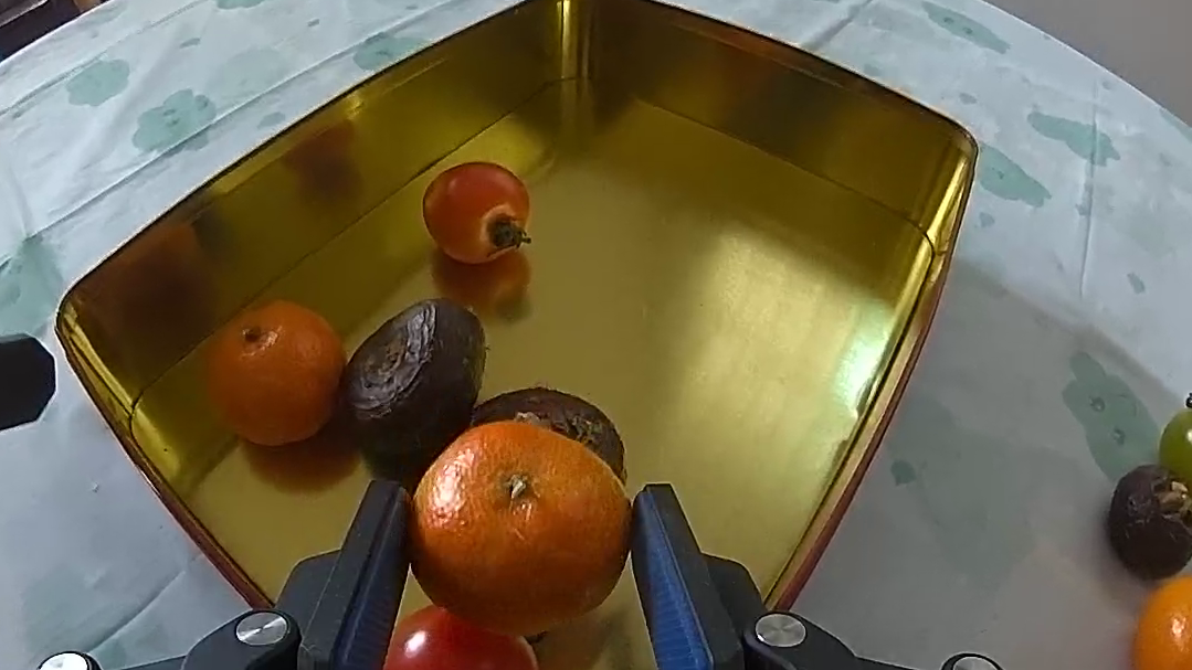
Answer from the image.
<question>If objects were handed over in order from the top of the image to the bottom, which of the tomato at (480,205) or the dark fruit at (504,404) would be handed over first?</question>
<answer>the tomato</answer>
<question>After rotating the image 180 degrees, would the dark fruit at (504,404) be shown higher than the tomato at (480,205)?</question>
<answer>yes</answer>
